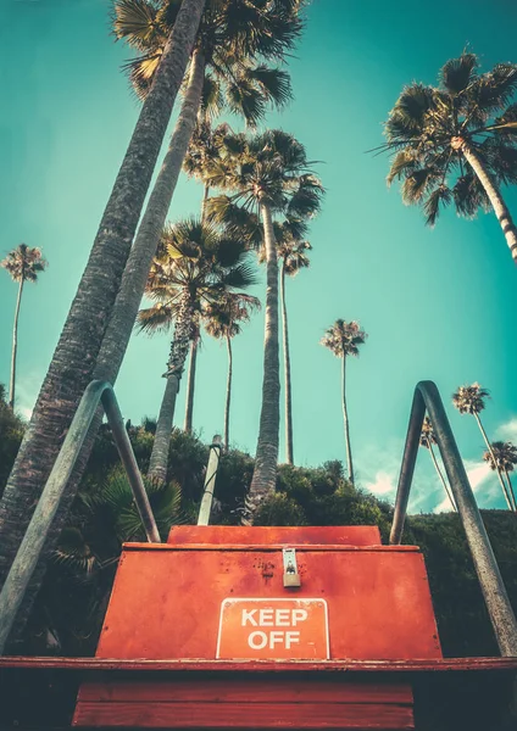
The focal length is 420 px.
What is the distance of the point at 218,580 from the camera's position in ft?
6.54

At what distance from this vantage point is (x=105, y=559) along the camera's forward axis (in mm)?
6207

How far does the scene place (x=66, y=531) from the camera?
601 centimetres

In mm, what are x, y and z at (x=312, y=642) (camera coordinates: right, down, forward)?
(232, 1186, 1807)

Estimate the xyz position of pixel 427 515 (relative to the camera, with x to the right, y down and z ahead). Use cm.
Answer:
(734, 654, 1836)

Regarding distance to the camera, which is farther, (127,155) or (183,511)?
(183,511)

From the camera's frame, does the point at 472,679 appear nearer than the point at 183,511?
Yes

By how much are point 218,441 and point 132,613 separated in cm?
272

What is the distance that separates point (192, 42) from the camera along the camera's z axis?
6.93 meters

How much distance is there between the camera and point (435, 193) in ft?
48.6

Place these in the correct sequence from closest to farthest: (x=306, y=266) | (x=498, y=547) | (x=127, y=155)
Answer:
(x=127, y=155)
(x=498, y=547)
(x=306, y=266)

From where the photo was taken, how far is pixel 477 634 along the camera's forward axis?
796 centimetres

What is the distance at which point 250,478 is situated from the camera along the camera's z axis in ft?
38.4

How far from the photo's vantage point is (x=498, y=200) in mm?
11914

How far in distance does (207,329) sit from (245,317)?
2.19 meters

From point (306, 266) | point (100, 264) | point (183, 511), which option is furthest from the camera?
point (306, 266)

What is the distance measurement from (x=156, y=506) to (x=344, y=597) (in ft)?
17.5

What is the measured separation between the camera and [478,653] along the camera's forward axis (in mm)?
7594

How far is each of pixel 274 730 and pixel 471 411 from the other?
4380 centimetres

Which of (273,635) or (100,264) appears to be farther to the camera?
(100,264)

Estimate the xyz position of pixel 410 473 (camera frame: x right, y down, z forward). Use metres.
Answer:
(0.94, 0.67, 2.61)

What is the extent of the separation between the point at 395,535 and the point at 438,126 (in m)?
14.6

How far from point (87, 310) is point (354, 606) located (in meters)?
3.62
